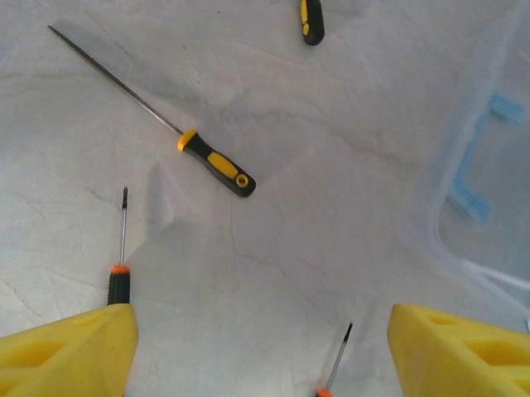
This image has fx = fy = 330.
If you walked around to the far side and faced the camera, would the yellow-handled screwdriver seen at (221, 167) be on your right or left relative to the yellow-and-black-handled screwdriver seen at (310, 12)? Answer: Right.
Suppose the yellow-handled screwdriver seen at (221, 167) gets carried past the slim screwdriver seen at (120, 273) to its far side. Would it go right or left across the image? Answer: Left.
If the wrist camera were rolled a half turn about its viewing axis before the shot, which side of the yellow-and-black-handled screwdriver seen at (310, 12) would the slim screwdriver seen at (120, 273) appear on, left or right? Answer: Right.
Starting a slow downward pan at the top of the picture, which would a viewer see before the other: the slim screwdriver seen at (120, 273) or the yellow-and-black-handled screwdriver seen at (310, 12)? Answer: The yellow-and-black-handled screwdriver.
